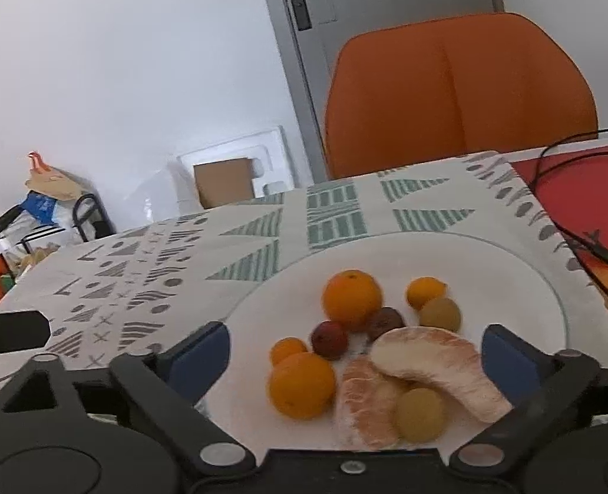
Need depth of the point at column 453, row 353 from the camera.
0.222 m
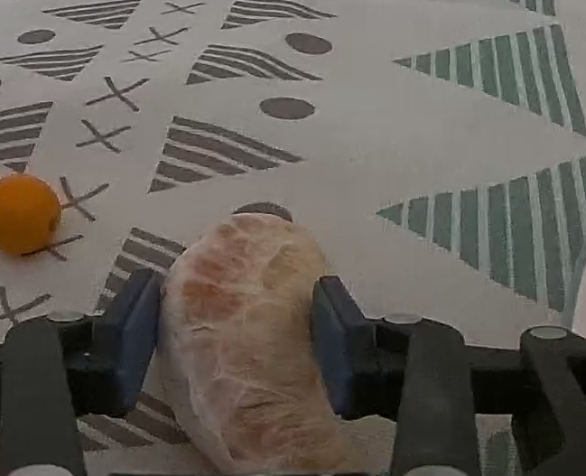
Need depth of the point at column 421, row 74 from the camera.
0.256 m
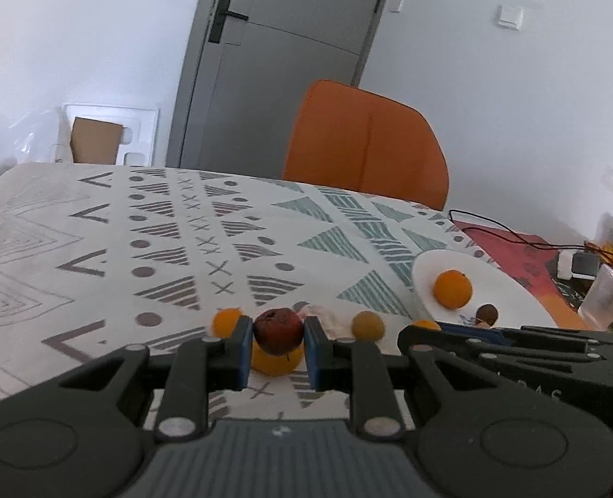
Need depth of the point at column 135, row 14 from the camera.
1.131 m
